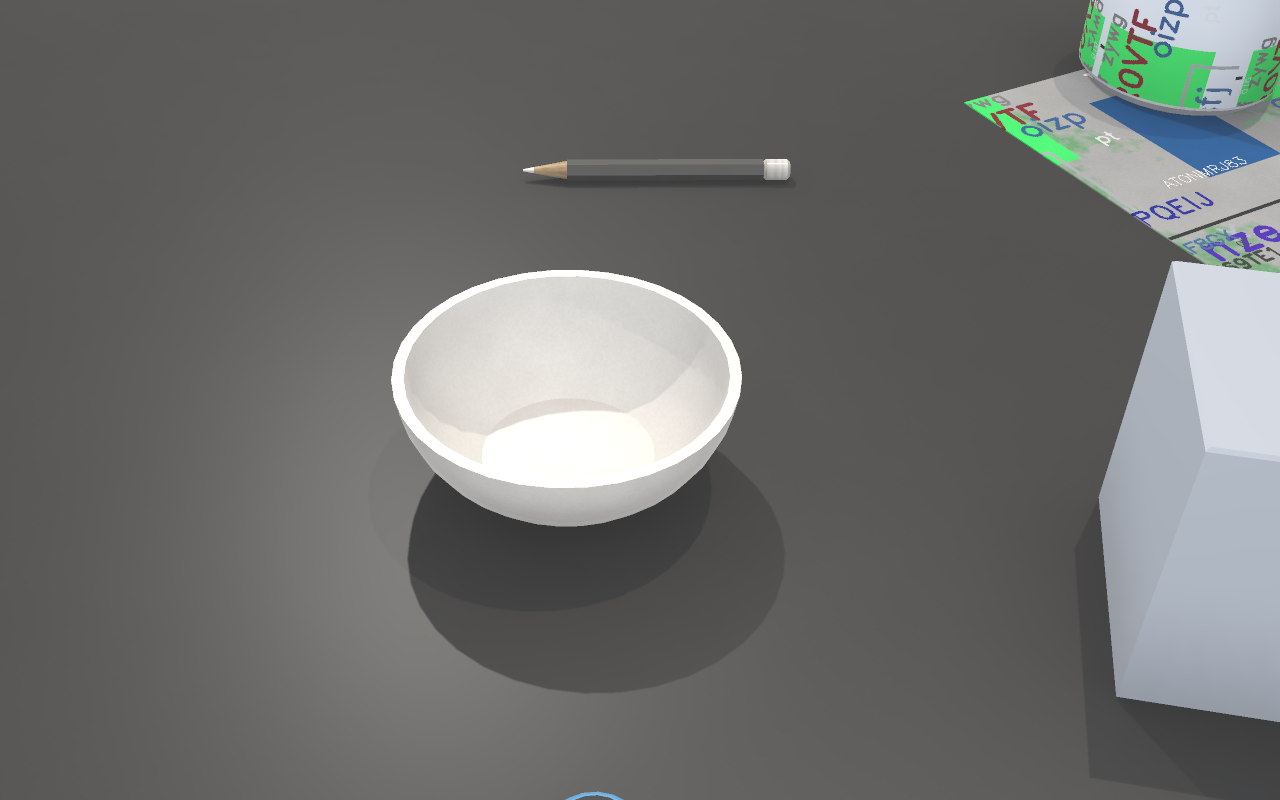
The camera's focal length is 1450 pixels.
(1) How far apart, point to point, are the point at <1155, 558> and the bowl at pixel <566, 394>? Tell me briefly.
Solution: 6.3 inches or so.
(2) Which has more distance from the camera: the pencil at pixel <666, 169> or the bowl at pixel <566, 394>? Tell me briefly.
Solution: The pencil is farther.
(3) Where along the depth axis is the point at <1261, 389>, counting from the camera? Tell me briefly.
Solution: The camera is 11.5 inches from the point at <1261, 389>.
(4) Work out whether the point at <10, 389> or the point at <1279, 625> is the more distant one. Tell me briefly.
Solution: My answer is the point at <10, 389>.
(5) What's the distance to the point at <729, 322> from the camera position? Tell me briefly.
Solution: I'd say 17.0 inches.
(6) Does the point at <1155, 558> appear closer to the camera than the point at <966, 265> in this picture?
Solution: yep
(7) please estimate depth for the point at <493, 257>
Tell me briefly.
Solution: Estimated at 17.9 inches.
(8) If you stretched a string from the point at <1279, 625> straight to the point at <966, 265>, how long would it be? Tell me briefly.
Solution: ~7.2 inches
